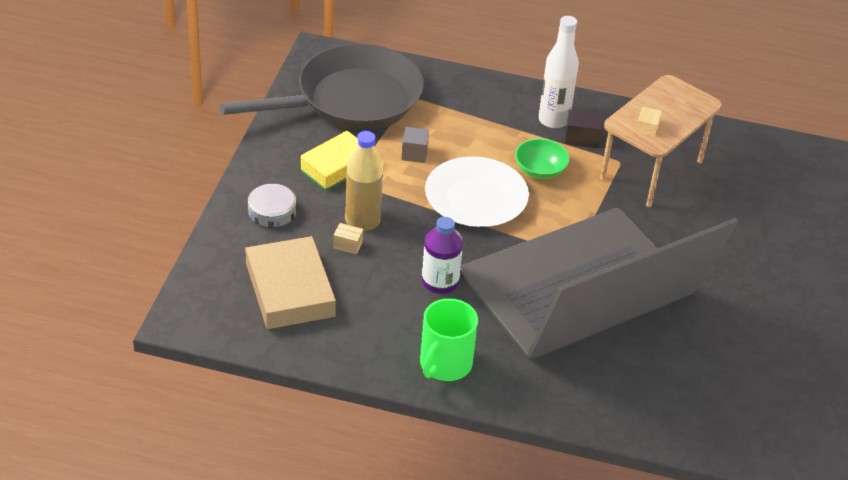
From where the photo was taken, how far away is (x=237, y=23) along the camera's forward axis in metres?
4.557

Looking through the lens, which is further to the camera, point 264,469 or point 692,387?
point 264,469

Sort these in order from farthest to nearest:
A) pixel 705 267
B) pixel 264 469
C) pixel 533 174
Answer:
pixel 264 469, pixel 533 174, pixel 705 267

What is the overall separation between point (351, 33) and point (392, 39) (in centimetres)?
12.5

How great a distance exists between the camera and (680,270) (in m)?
2.491

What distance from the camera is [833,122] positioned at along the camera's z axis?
14.358 feet

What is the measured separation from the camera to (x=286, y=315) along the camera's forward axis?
2491mm

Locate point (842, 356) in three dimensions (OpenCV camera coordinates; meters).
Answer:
(0.699, 0.195, 2.531)

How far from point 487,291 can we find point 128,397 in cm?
124.2

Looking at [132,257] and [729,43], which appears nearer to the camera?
[132,257]

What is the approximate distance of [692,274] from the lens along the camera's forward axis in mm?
2536

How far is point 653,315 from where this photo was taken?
257.4cm

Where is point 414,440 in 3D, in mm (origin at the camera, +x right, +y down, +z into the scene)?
(-22, 457, 3451)

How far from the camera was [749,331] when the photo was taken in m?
2.560

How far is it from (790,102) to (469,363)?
2.307 meters

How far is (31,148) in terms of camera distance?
4097mm

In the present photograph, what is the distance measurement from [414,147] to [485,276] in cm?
33.0
